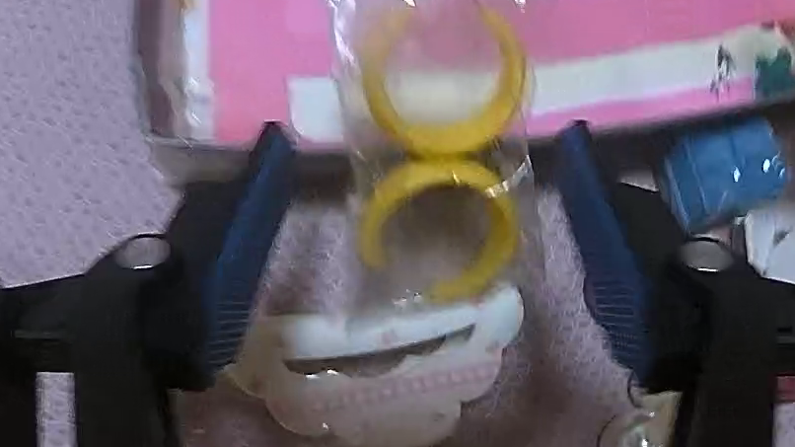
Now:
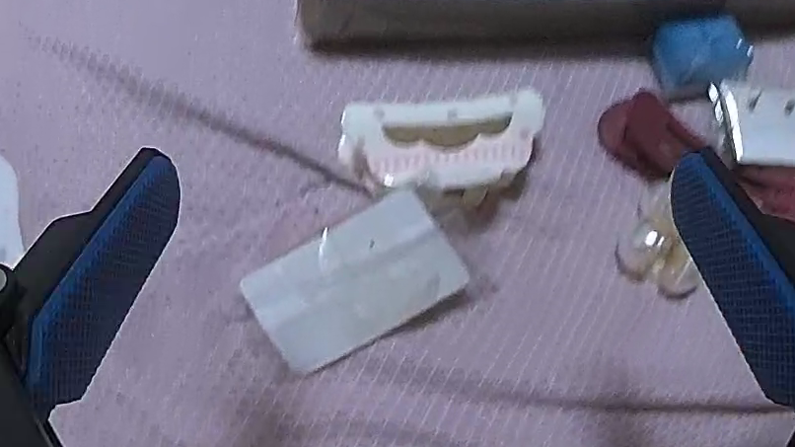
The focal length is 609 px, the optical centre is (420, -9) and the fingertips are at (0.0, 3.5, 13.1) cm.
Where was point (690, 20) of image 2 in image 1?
[717, 130]
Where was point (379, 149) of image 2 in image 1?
[283, 389]
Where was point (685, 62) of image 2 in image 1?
[711, 197]
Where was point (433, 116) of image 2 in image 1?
[360, 342]
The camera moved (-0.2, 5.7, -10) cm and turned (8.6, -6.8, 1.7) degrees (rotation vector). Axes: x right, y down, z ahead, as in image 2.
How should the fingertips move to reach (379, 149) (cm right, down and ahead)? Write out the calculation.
Match in image 1: (283, 389)
Lens distortion: too large to triangulate
Depth by eye ~ 20.5 cm
Right of the camera = (x - centre x) * depth / focal length = (379 - 420) * 20.5 / 609 = -1.4 cm
Down from the camera = (y - centre y) * depth / focal length = (149 - (-9)) * 20.5 / 609 = 5.3 cm
Offset = (right, down, depth) - fingertips = (-1.4, 5.3, 20.5) - (0.0, 3.5, 13.1) = (-1.4, 1.8, 7.4) cm
Would the fingertips close on that exact spot? no
